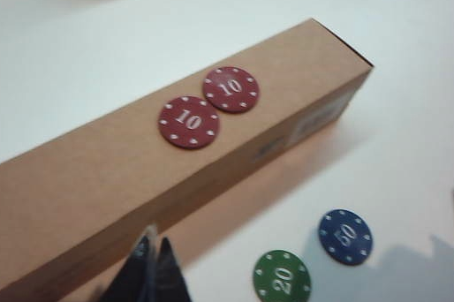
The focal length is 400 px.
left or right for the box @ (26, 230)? Left
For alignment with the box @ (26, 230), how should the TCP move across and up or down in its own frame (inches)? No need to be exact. 3 inches to the left, 3 inches down
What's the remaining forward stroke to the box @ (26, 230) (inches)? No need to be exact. About 3 inches
